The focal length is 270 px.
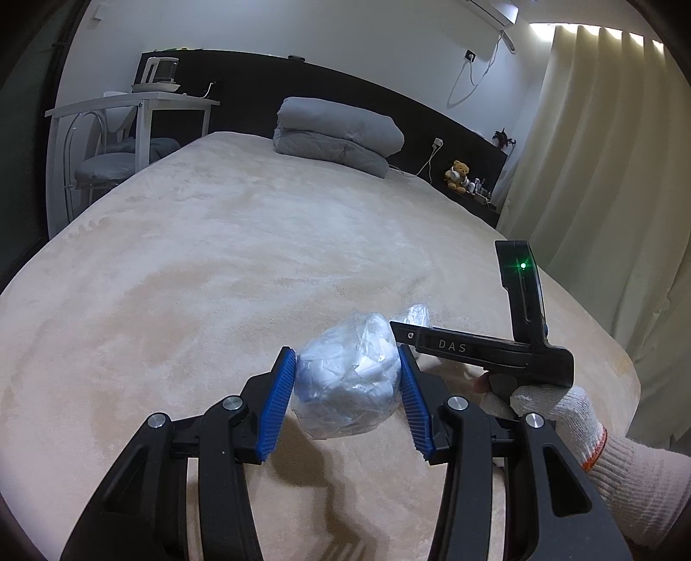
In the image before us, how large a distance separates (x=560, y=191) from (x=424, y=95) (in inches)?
48.60

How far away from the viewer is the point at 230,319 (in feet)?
0.737

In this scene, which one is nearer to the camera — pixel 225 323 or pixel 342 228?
pixel 225 323

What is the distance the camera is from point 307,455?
0.484 feet

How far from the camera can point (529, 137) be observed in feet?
5.021

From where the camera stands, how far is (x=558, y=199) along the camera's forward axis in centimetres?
138.4

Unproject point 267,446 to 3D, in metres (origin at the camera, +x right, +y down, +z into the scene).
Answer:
(-0.024, 0.048, 0.067)

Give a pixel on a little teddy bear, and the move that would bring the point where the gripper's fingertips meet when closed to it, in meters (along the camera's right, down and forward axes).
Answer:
(458,175), offset (0.894, -0.939, 1.743)

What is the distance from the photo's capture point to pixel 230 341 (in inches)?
8.09

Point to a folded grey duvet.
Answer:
[341, 134]

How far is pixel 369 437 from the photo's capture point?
0.577 ft

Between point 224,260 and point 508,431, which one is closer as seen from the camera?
point 508,431

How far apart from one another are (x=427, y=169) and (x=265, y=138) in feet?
4.071

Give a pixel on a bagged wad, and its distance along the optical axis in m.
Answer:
[346, 389], 0.094 m

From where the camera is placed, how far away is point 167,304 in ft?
0.689

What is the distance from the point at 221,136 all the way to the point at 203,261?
4.234ft

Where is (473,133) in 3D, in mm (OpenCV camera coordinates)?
(1065, -1298, 1781)

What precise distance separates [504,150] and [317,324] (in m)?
2.606

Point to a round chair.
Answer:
(99, 168)

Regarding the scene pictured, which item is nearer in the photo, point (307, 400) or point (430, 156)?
point (307, 400)

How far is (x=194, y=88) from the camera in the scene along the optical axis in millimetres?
1141
